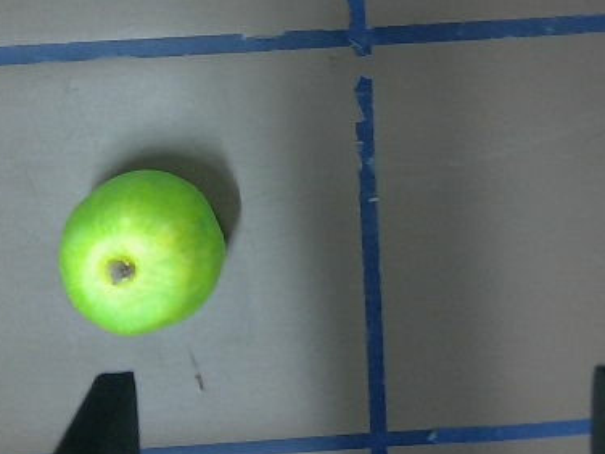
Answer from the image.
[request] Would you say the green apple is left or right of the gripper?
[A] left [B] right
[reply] A
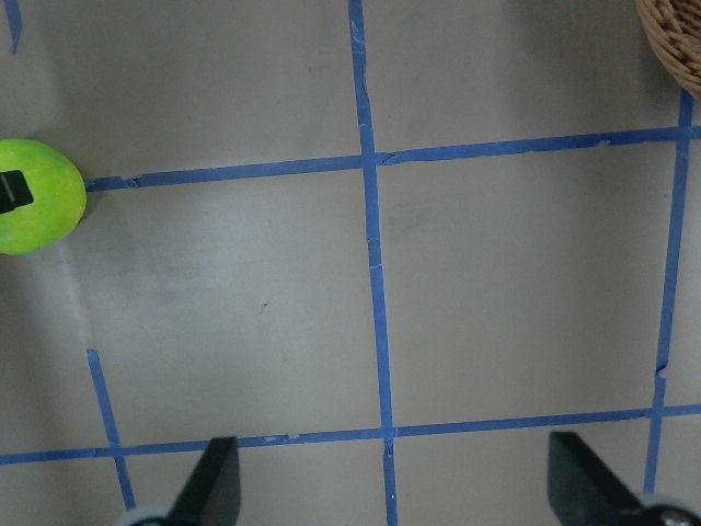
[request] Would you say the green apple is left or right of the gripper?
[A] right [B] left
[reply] B
